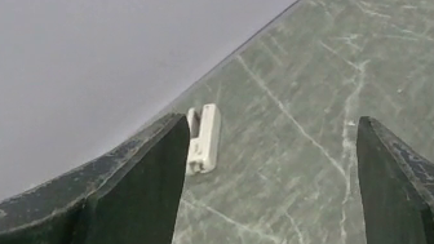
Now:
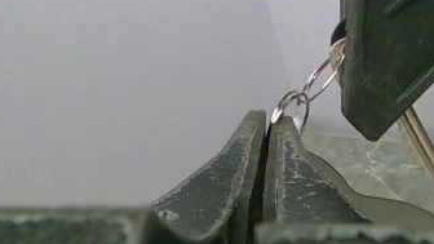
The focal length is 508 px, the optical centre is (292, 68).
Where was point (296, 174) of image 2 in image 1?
on the gripper
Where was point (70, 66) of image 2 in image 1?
out of view
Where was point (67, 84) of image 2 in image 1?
out of view
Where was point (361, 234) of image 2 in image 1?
on the gripper
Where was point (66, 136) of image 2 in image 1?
out of view
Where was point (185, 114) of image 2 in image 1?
out of view
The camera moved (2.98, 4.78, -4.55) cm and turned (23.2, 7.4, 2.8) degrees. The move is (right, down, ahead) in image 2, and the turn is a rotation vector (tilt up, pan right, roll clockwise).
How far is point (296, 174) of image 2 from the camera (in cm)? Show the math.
In image 1: it moves with the camera, so can't triangulate
Depth ≈ 9.6 cm
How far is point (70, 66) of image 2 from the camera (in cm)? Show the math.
In image 1: out of view, so can't triangulate
Depth ≈ 69.0 cm
